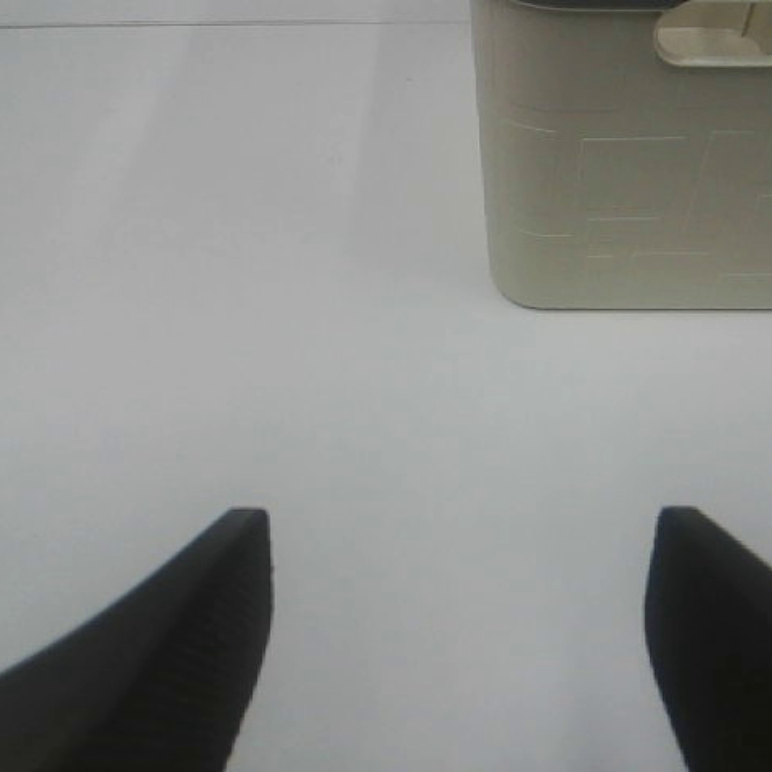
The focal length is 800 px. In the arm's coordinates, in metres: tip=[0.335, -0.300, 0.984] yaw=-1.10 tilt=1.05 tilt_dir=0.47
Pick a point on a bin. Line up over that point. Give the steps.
Bin: pixel (700, 177)
Going straight down, the gripper lands: below the picture
Error right in the picture ≈ 0.109 m
Error up in the picture ≈ 0.230 m
Picture right, in the arm's axes = (cos(yaw), sin(yaw)) = (cos(-1.10), sin(-1.10)) = (0.454, -0.891)
Picture up, in the arm's axes = (-sin(yaw), cos(yaw)) = (0.891, 0.454)
Move = error right · picture right + error up · picture up = 0.109 · (0.454, -0.891) + 0.230 · (0.891, 0.454) = (0.254, 0.007) m
Goal = tip + move = (0.335, -0.300) + (0.254, 0.007) = (0.589, -0.293) m
Length of the move = √(0.254² + 0.007²) = 0.254 m
Lined up already (within 0.02 m)? 0.254 ≥ 0.02, so no
